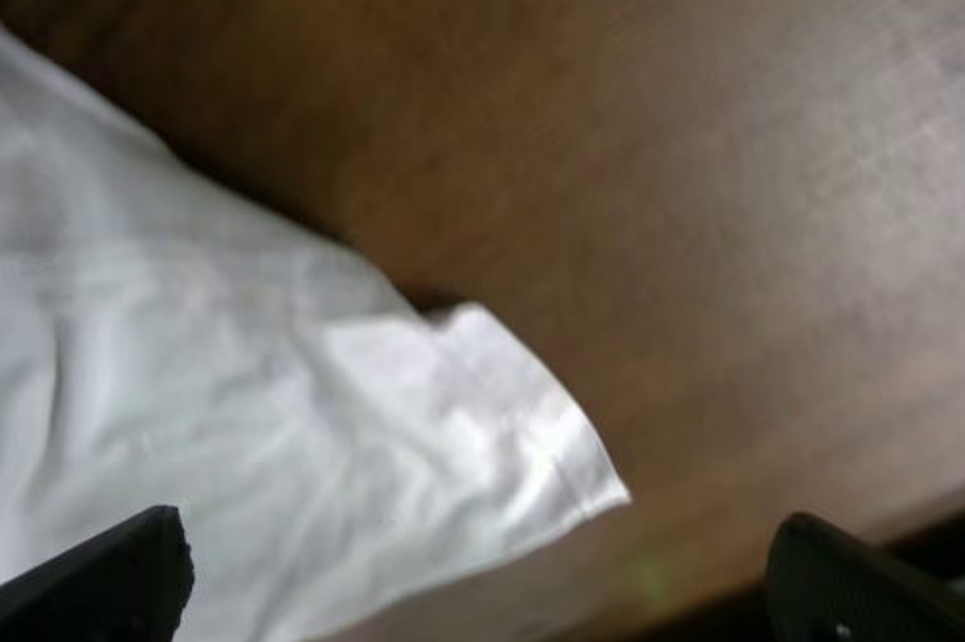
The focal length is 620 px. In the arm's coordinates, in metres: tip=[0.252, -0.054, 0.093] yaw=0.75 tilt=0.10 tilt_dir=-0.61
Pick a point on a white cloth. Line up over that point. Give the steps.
White cloth: pixel (141, 351)
Spot straight below the gripper: (472, 252)
Error right in the picture ≈ -0.108 m
Error up in the picture ≈ -0.034 m
Picture right, in the arm's axes = (cos(yaw), sin(yaw)) = (cos(0.75), sin(0.75)) = (0.732, 0.682)
Picture up, in the arm's axes = (-sin(yaw), cos(yaw)) = (-0.682, 0.732)
Move = error right × picture right + error up × picture up = -0.108 × (0.732, 0.682) + (-0.034) × (-0.682, 0.732) = (-0.056, -0.099) m
New position = tip + move = (0.252, -0.054) + (-0.056, -0.099) = (0.196, -0.153) m
Distance to move = √((-0.056)² + (-0.099)²) = 0.114 m
Already lined up (within 0.02 m)? 0.114 ≥ 0.02, so no
